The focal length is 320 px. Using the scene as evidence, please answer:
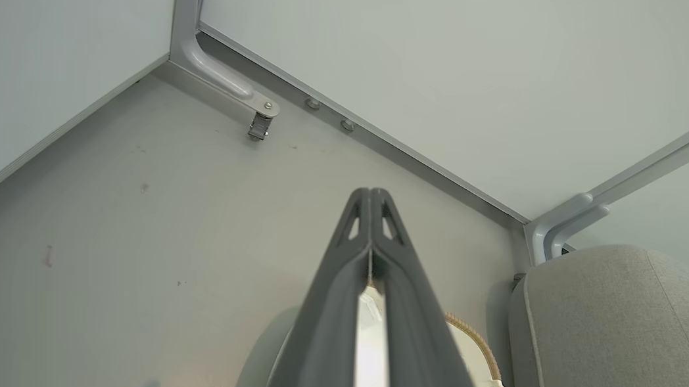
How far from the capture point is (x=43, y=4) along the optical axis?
0.29 metres

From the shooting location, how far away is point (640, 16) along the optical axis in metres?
0.46

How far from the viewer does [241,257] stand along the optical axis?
519 mm

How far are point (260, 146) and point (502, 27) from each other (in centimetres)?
49.6

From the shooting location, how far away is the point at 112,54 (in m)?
0.42

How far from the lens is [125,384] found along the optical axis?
1.252ft

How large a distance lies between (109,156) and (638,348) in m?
0.82

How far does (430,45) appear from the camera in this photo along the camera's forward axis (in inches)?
22.60

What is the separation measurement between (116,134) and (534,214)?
3.070 ft

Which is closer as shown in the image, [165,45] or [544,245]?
[165,45]

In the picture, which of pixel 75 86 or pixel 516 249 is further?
pixel 516 249

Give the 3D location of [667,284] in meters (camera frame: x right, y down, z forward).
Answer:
(0.486, 0.138, 0.444)

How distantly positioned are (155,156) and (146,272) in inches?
7.78

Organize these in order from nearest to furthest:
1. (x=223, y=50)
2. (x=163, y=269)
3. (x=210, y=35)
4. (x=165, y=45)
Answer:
(x=163, y=269), (x=165, y=45), (x=210, y=35), (x=223, y=50)

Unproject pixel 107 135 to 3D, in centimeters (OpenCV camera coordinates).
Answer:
(-37.9, -9.3, 52.1)

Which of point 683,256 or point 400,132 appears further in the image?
point 683,256

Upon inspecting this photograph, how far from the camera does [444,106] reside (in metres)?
0.66

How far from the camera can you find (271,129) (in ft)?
2.26

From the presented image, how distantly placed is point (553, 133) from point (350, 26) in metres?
0.47

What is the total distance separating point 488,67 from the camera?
57.6 centimetres

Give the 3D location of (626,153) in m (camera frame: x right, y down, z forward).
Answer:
(0.604, -0.085, 0.637)

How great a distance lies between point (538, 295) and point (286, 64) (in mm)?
676

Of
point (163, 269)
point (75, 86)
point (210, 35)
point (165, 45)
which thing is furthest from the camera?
point (210, 35)
